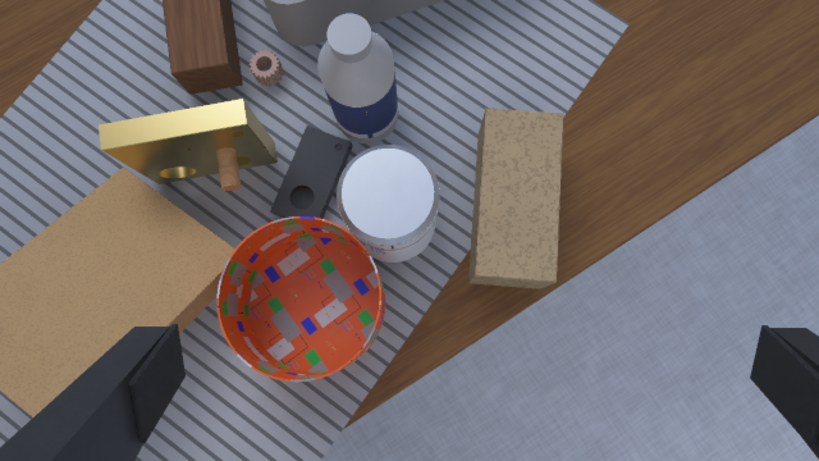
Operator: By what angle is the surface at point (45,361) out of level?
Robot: Approx. 24°.
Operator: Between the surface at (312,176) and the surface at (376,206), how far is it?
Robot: Approx. 125 millimeters.
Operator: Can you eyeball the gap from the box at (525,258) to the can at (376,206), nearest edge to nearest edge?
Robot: Approx. 32 millimeters.
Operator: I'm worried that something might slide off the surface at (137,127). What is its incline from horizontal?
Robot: Approx. 0°.
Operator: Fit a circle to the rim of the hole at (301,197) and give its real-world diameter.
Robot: Approx. 21 millimeters.
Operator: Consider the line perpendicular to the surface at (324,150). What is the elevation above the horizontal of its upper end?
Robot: Approx. 90°.
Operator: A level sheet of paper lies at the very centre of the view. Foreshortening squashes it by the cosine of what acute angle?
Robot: Approx. 10°.
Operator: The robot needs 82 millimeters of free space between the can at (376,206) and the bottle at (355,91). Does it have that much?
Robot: No.
